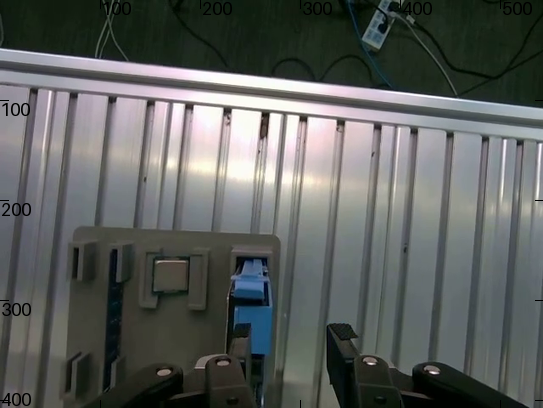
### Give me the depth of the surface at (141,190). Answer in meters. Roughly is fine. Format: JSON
{"estimate_m": 0.35}

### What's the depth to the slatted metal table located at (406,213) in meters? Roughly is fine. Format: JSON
{"estimate_m": 0.36}

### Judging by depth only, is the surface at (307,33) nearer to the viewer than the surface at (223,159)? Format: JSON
{"estimate": false}

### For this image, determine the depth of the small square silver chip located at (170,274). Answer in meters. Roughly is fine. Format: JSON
{"estimate_m": 0.33}

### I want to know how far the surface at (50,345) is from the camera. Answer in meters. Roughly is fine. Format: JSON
{"estimate_m": 0.34}

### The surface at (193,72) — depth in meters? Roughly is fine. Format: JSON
{"estimate_m": 0.35}

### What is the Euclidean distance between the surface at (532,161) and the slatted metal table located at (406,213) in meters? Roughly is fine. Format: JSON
{"estimate_m": 0.15}

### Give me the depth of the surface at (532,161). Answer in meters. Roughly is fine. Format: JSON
{"estimate_m": 0.36}

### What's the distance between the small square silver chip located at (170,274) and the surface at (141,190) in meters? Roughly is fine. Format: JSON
{"estimate_m": 0.09}

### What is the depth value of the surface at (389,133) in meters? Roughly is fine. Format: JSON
{"estimate_m": 0.36}

